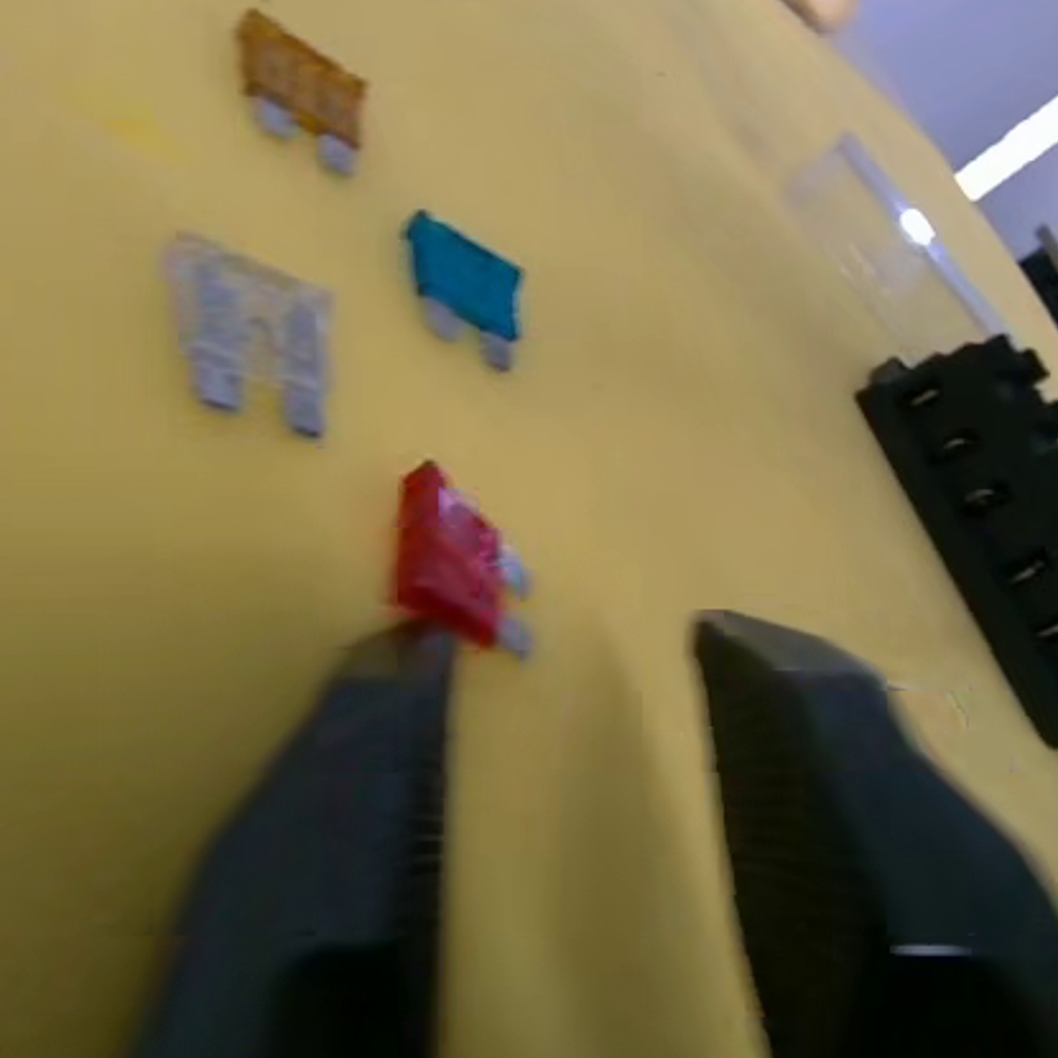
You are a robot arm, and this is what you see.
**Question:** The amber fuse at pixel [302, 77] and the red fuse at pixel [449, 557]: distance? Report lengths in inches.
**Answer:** Just about 3.4 inches.

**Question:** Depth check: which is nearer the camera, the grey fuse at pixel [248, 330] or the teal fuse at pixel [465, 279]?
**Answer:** I'd say the grey fuse.

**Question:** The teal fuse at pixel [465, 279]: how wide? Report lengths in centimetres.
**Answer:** Looks like 1.9 centimetres.

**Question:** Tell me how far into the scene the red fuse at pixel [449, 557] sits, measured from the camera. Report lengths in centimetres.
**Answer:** I'd say 10.6 centimetres.

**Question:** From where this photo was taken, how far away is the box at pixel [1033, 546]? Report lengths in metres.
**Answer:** Estimated at 0.234 metres.

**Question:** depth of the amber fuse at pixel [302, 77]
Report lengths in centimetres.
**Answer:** Maybe 15.0 centimetres.

